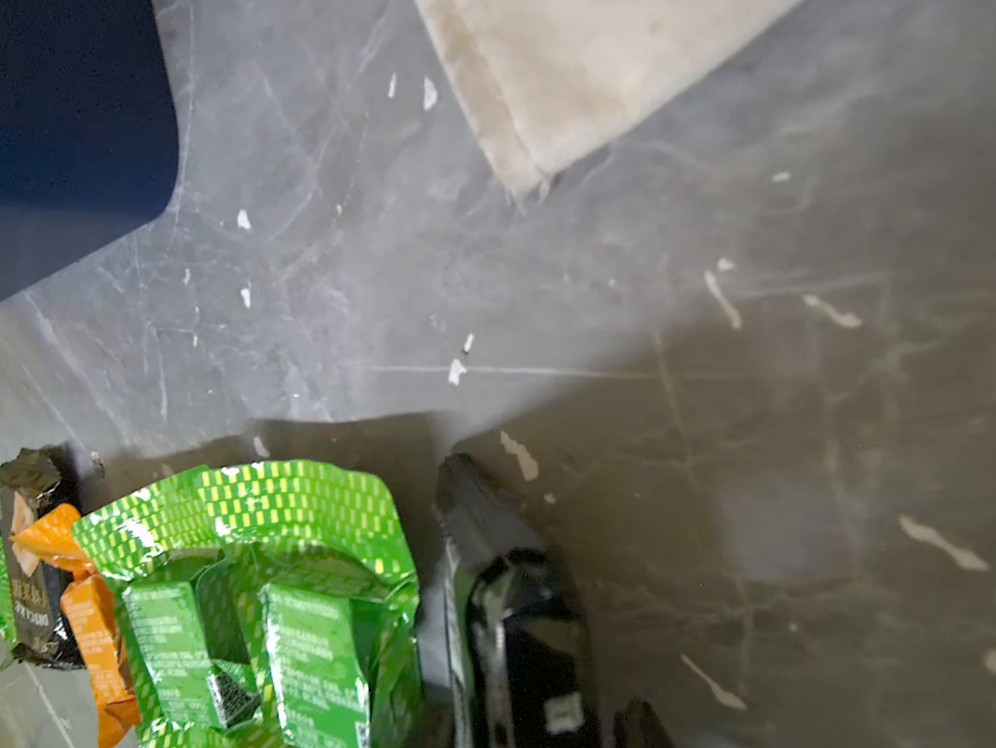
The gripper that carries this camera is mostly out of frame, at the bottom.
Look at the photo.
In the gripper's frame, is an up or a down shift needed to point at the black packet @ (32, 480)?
down
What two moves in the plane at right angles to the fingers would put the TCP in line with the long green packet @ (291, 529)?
left by 58mm, up by 1mm
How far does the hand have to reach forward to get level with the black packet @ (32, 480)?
126mm
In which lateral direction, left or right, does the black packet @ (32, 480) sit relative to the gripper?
left
